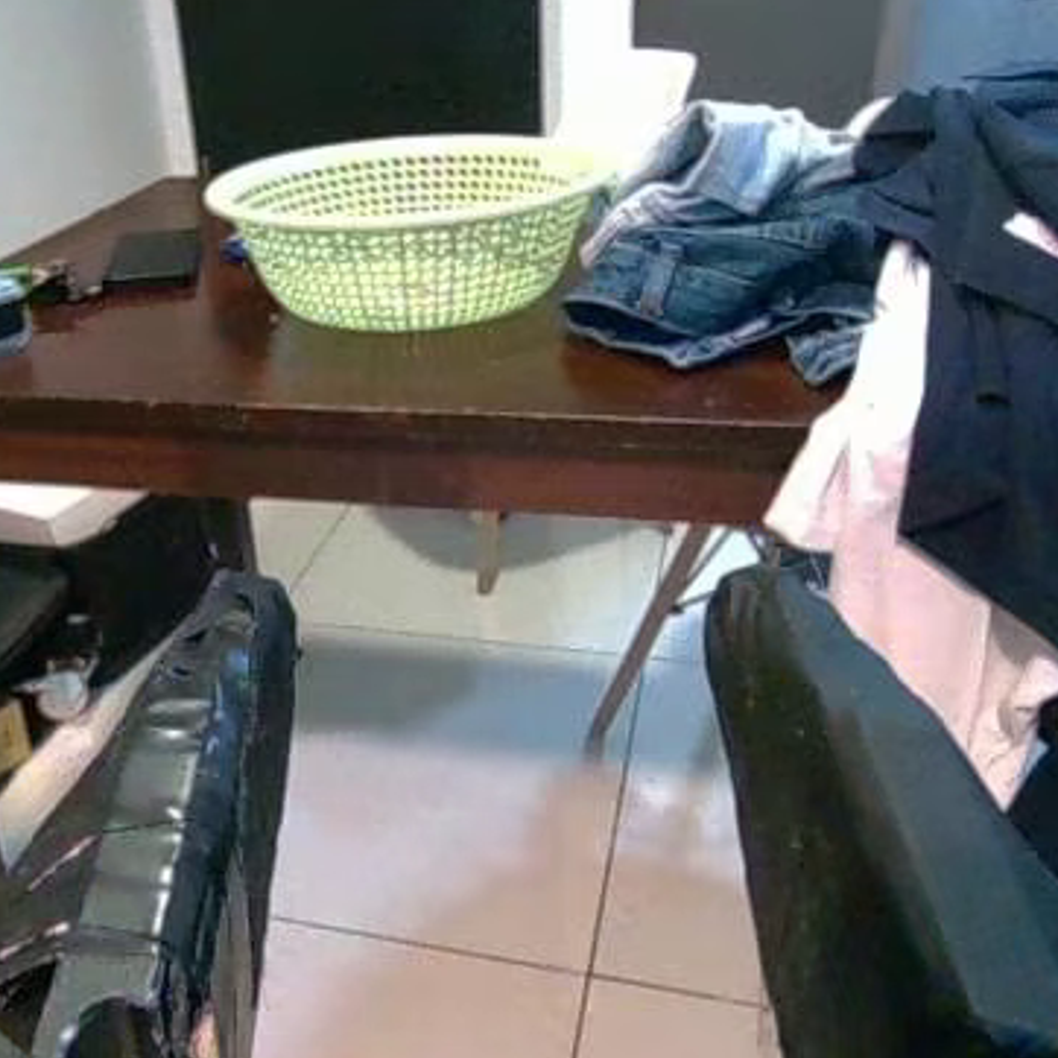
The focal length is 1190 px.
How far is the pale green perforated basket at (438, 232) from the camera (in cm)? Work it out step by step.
Actual size: about 22.2 cm
Opposite edges: (246, 245), (579, 223)
Size in pixels = sqrt((579 - 246)^2 + (245 - 223)^2) = 334 px
Depth = focal length * actual size / size in pixels = 1190 * 22.2 / 334 = 79.1 cm
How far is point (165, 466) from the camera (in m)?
0.749
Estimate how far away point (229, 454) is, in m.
0.733
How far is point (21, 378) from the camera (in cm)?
78.5
